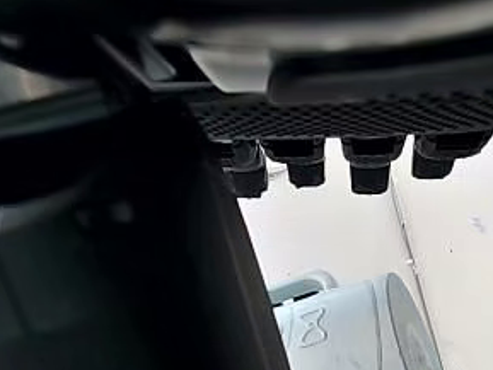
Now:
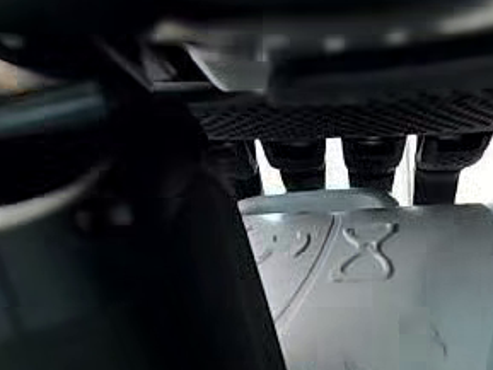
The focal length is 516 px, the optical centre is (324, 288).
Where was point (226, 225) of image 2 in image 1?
on the gripper
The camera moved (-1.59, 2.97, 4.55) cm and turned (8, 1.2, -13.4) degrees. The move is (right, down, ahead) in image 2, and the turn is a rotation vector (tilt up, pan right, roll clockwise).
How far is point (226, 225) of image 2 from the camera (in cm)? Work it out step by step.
Same point in image 1: it moves with the camera, so can't triangulate
Depth ≈ 6.1 cm
